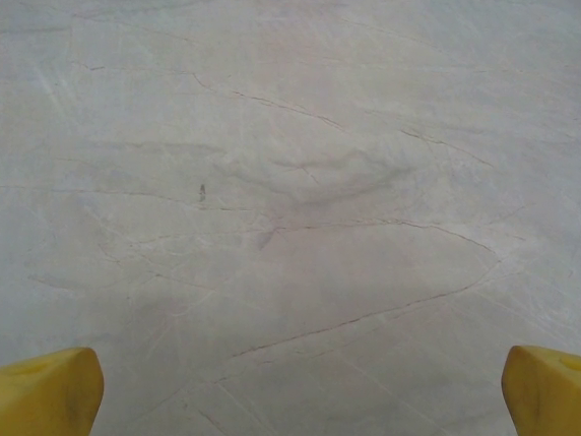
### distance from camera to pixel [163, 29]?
Roughly 29.1 centimetres.

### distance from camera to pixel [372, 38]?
Roughly 28.2 centimetres.

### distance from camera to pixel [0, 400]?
Roughly 6.9 centimetres.

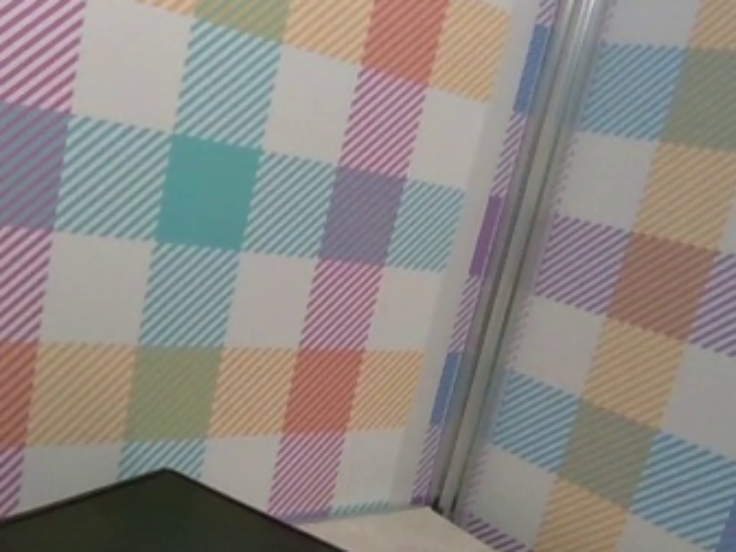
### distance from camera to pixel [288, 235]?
Roughly 78.7 centimetres.

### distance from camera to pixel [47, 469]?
Roughly 66.8 centimetres.

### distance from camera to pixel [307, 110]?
Roughly 77.1 centimetres.

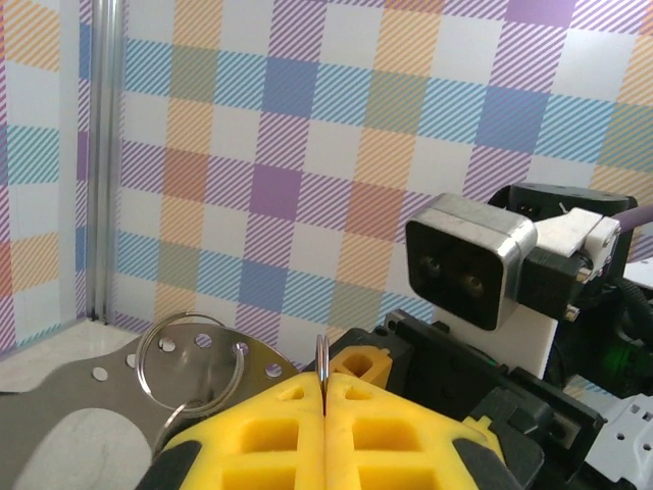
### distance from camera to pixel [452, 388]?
Roughly 16.9 centimetres.

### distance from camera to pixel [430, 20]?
Roughly 60.0 centimetres.

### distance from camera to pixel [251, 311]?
Roughly 76.2 centimetres.

